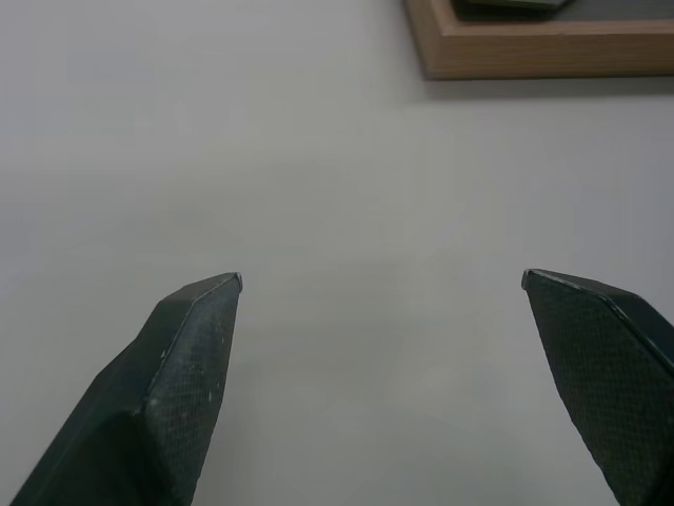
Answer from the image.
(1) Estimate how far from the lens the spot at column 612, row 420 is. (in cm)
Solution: ~6.9 cm
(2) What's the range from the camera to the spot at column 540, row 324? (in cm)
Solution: ~9.3 cm
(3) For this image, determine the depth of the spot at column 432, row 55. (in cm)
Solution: ~18.6 cm
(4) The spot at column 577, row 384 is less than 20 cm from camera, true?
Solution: yes
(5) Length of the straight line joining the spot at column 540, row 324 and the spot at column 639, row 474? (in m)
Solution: ~0.035 m
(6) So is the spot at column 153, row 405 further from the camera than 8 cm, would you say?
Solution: no
